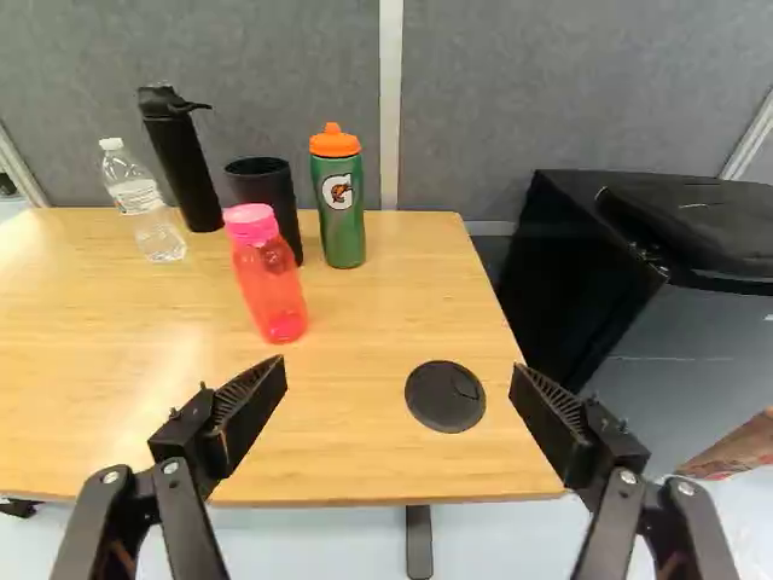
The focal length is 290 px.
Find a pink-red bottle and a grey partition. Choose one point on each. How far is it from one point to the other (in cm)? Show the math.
Pink-red bottle: pixel (269, 277), depth ≈ 32.9 cm
Grey partition: pixel (580, 86), depth ≈ 59.4 cm
Gap in the image plane ≈ 68.1 cm
Depth gap = 59.4 − 32.9 = 26.5 cm
Total distance = √(gap in the image plane² + depth gap²) = √(68.1² + 26.5²) = 73.1 cm
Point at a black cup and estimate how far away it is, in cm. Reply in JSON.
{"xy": [262, 185], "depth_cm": 41.2}
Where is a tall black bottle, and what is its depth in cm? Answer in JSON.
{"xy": [182, 162], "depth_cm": 52.9}
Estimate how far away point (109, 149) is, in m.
0.424
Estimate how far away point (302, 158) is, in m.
0.676
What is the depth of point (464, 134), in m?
0.654
